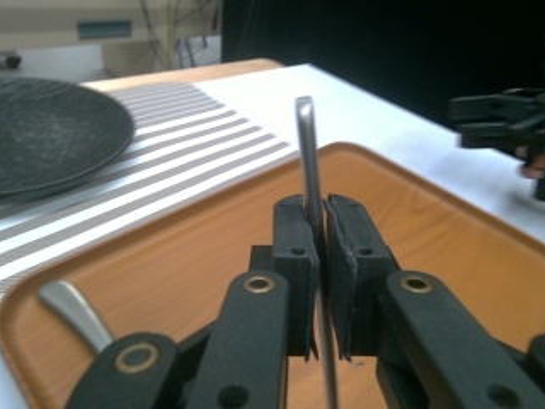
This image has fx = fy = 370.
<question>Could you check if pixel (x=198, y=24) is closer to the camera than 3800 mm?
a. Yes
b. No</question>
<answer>a</answer>
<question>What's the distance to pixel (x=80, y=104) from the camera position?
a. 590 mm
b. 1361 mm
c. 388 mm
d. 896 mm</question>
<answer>c</answer>
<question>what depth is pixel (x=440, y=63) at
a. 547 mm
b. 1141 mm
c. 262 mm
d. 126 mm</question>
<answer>b</answer>
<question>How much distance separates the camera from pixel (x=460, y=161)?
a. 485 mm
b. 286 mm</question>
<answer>a</answer>
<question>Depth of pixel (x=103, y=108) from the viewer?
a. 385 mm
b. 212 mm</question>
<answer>a</answer>
